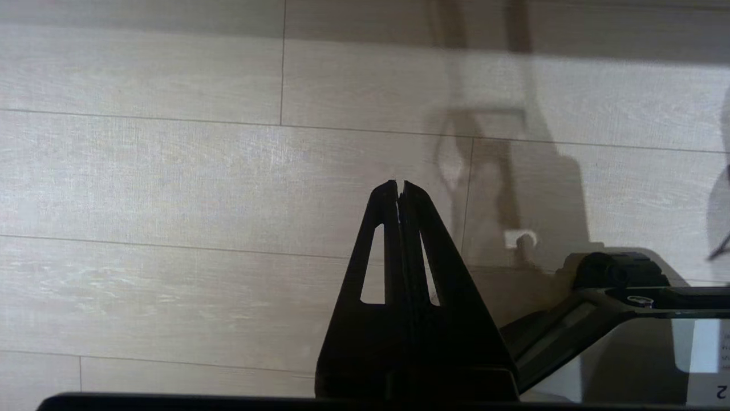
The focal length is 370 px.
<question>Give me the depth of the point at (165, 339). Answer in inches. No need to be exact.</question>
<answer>24</answer>
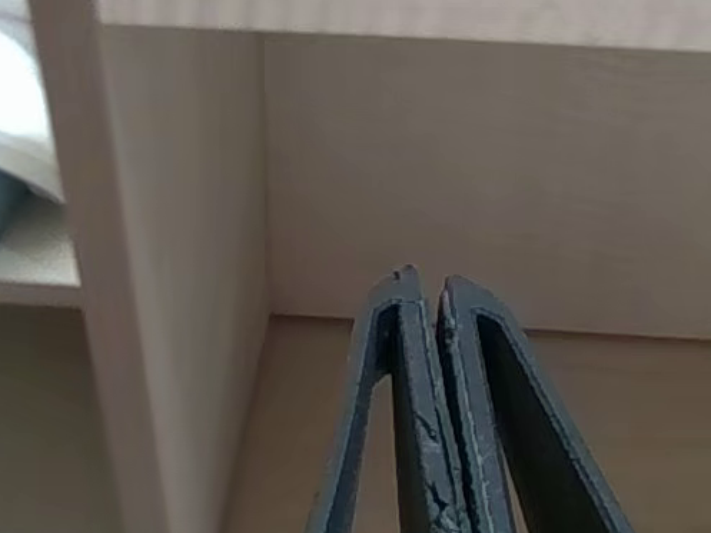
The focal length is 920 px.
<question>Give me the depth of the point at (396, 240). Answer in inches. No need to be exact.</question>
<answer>46</answer>
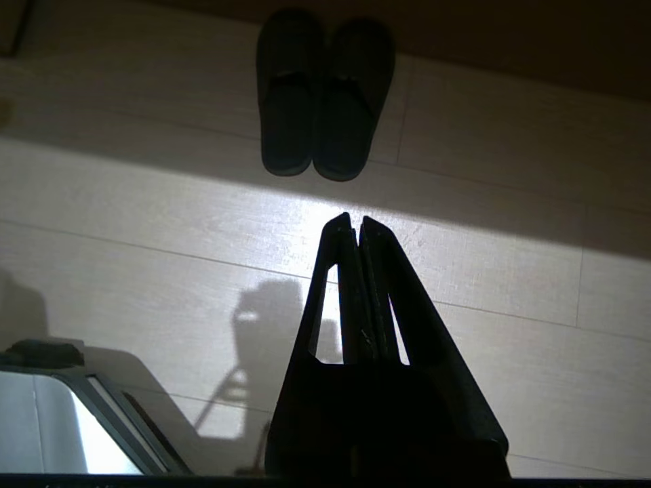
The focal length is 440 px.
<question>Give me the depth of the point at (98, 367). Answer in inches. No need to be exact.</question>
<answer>24</answer>
